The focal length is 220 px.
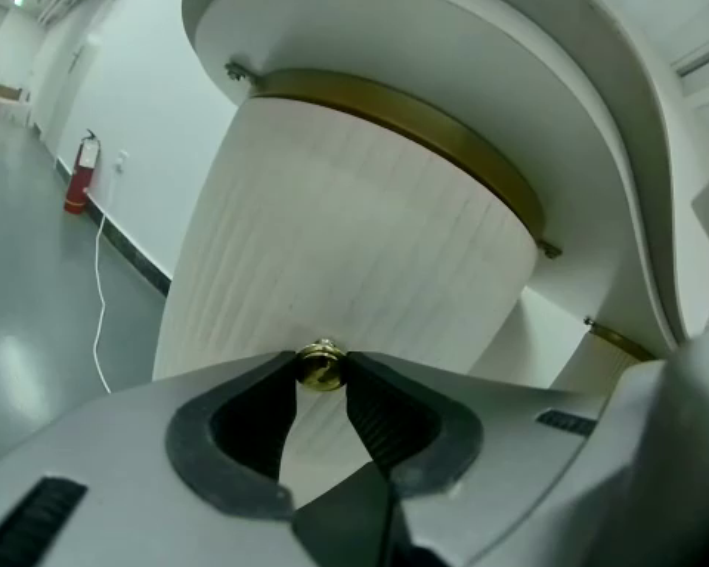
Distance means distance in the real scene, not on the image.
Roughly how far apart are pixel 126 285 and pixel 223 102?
2.743ft

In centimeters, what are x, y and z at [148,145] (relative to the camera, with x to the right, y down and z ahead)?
(-90.7, -58.8, 61.3)

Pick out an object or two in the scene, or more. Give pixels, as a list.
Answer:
- desk [435, 33]
- white cord [101, 299]
- gold band [405, 121]
- red fire bottle [77, 174]
- small round gold knob [316, 366]
- drawer [346, 254]

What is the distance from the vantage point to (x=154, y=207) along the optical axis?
67.5 centimetres

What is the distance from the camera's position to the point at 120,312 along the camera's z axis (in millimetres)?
535

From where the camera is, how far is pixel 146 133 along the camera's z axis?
0.600 metres

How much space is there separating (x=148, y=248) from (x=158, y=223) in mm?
135

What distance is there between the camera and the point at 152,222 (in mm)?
691

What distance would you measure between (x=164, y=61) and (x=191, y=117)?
0.485 metres

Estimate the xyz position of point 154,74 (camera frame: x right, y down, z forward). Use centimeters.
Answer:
(-95.6, -99.6, 52.1)

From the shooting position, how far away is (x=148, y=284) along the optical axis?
724mm

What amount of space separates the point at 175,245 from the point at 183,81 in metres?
0.739

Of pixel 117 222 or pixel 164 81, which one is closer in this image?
pixel 164 81

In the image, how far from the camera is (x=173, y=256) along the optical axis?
70.6cm

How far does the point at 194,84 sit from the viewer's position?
0.544 metres

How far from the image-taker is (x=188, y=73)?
0.527 m
